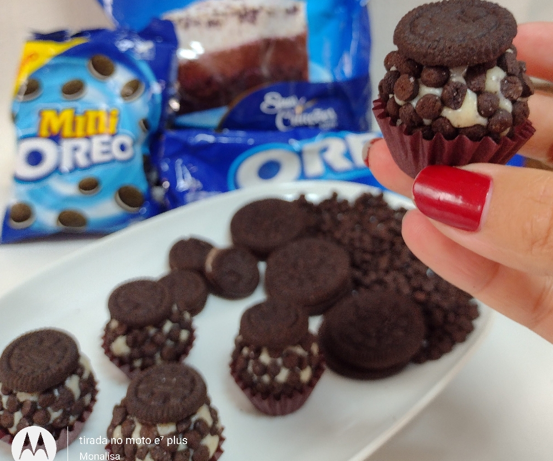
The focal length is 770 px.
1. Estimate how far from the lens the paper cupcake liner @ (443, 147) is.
roughly 16.5 centimeters
